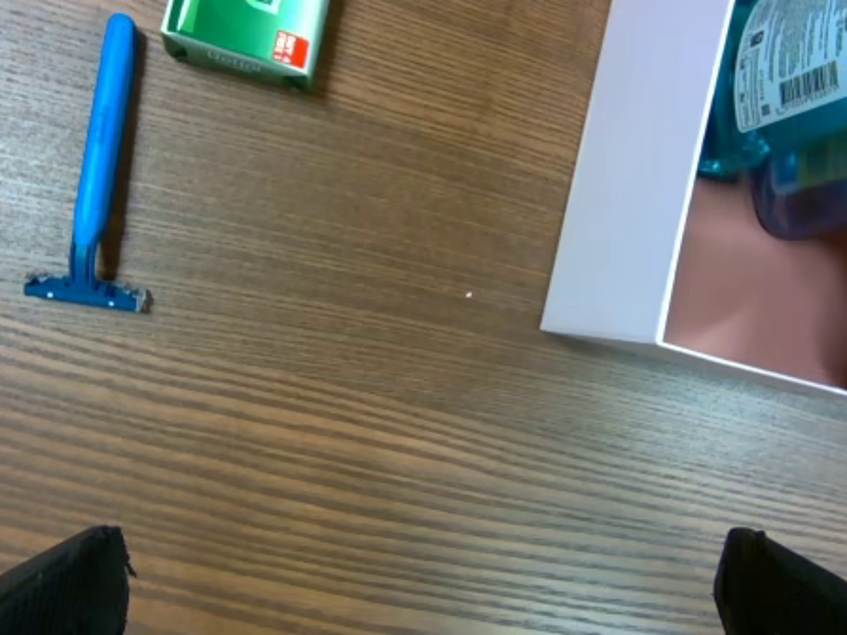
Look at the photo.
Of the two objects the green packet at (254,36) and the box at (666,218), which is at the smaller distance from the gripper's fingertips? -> The box.
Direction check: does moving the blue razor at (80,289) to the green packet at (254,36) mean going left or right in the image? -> Right.
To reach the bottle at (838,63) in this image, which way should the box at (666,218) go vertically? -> Up.
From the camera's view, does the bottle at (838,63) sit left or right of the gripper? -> Right.
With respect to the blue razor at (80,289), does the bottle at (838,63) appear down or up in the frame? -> Up.
